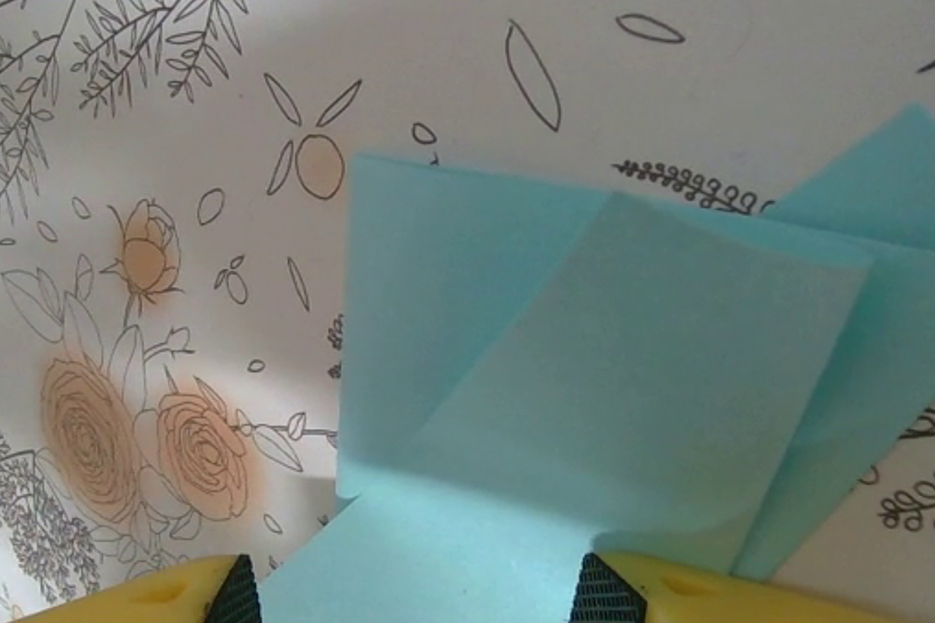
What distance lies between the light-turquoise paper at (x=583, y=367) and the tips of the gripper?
~1.4 in
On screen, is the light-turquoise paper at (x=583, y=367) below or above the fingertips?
above
